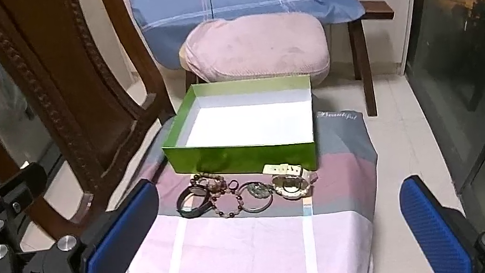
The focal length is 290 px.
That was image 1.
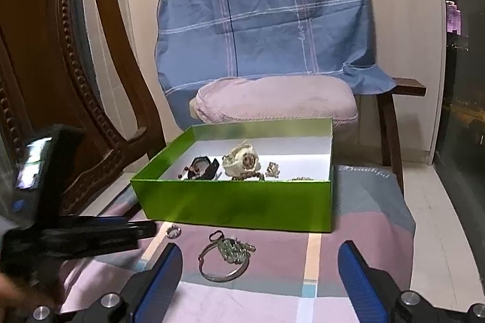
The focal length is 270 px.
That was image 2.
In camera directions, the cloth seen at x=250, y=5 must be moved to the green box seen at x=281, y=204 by 7 cm right, 75 cm down and 64 cm back.
